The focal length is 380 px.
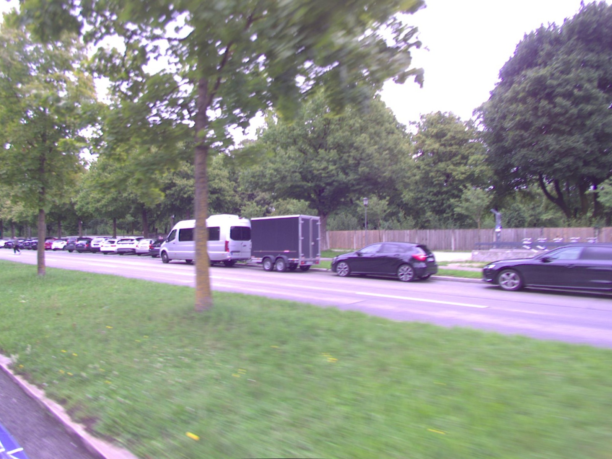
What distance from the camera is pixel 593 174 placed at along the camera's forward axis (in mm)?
28308

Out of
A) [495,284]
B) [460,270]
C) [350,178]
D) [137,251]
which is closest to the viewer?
[495,284]

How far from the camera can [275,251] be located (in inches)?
710

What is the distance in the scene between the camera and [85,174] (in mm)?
11917

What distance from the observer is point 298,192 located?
92.0 ft

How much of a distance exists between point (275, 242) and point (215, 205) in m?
19.2

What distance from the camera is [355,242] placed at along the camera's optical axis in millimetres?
37778

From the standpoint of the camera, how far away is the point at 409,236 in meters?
34.6

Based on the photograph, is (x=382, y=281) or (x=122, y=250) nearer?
(x=382, y=281)

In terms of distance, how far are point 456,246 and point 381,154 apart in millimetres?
12903

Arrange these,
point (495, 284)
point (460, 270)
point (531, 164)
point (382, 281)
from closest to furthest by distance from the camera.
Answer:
point (495, 284) → point (382, 281) → point (460, 270) → point (531, 164)

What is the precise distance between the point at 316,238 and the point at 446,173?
825 inches

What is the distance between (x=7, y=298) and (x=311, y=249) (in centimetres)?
1190

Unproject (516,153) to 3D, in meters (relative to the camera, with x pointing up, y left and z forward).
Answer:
(5.96, -16.97, 31.69)

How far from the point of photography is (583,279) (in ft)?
34.8

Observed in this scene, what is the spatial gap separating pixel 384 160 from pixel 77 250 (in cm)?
3490

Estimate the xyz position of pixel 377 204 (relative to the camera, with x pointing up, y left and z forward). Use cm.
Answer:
(209, -615, 3335)

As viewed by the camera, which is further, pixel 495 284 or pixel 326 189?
pixel 326 189

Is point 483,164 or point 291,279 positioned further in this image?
point 483,164

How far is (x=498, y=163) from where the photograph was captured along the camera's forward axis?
3371 centimetres

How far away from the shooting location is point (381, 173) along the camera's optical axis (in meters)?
23.5

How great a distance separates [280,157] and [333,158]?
9.91 feet

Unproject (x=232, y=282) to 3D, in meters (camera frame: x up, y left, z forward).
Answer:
(-1.82, 2.63, 13.49)
